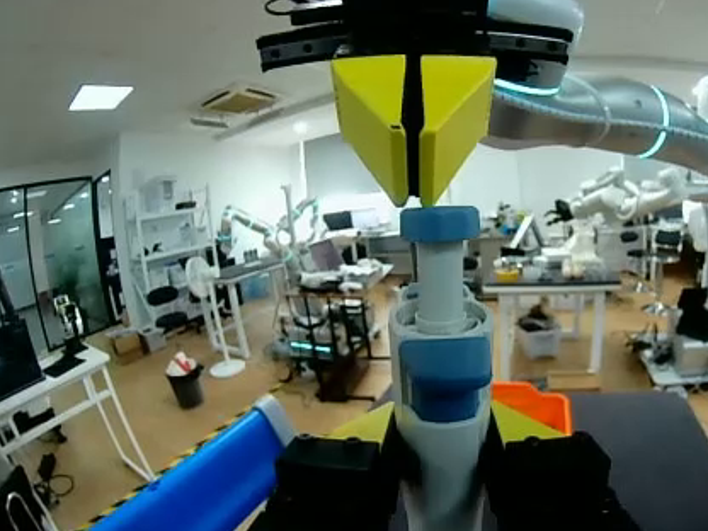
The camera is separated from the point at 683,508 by 9.9 in.
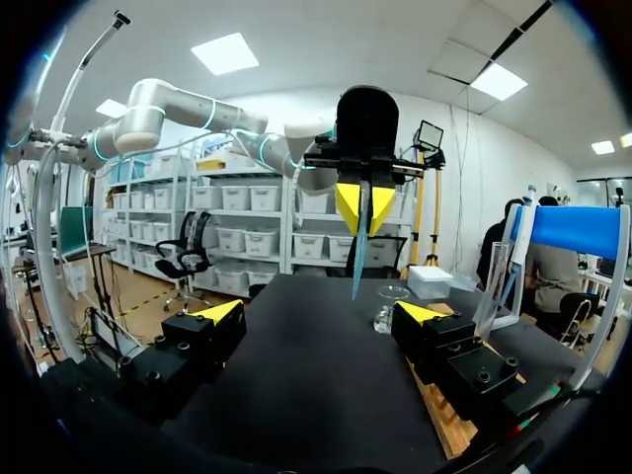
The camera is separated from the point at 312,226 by 90.4 in.
